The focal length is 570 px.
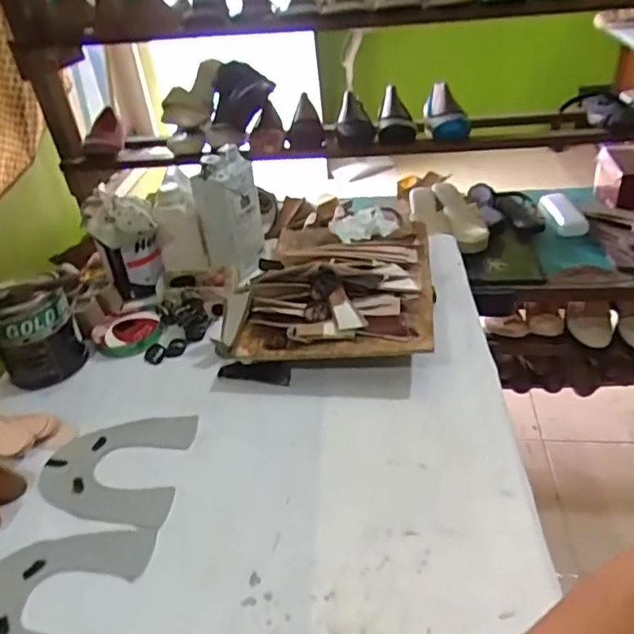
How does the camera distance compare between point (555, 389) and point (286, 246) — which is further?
point (555, 389)

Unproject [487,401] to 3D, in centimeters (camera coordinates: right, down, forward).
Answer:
(21.0, 10.4, 70.5)

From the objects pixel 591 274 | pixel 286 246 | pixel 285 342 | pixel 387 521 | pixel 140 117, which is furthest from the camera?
pixel 140 117

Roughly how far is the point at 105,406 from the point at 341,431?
313 mm

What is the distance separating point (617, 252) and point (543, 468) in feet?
2.054

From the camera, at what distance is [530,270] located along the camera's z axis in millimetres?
1204

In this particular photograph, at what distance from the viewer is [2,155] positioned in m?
1.504

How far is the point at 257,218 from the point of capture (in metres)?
0.988

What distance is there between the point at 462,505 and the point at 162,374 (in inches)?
17.23

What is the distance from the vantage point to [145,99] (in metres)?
2.605

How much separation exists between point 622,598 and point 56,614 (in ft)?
1.541

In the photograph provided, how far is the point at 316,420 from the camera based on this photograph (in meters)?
0.691

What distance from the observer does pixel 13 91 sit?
1539 mm

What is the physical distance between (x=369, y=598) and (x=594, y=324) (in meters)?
0.998

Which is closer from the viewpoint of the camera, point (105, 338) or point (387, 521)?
point (387, 521)

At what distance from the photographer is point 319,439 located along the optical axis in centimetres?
66.4

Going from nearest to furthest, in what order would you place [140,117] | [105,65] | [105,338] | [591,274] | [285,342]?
[285,342] → [105,338] → [591,274] → [105,65] → [140,117]

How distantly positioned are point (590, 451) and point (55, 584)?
1.443 metres

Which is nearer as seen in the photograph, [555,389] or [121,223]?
[121,223]

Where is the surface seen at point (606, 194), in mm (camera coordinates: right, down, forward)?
(664, -282, 1314)

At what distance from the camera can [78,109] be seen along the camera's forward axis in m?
2.300

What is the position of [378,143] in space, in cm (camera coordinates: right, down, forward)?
(12.4, -34.9, 115.3)

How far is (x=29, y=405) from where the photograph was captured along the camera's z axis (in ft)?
2.433
